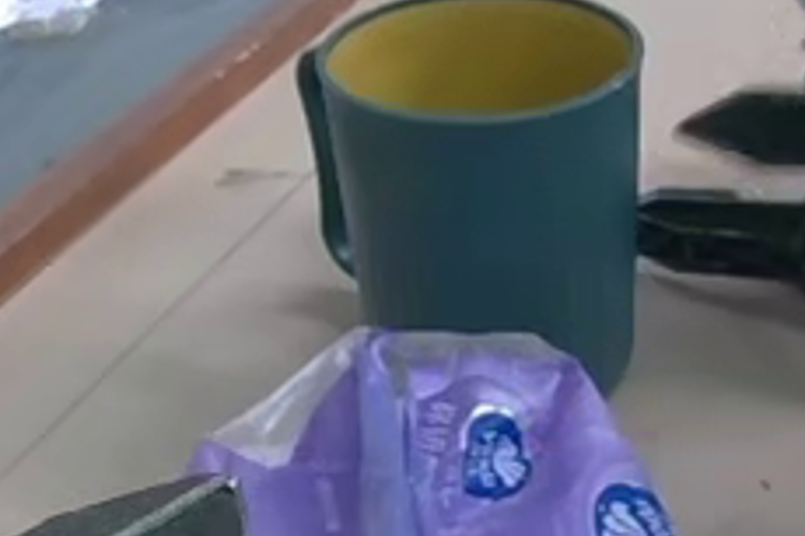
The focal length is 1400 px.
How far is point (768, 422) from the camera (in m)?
0.374
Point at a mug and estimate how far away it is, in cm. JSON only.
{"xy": [488, 180], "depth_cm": 31.9}
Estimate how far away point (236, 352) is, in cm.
41.2
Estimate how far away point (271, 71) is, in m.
0.564
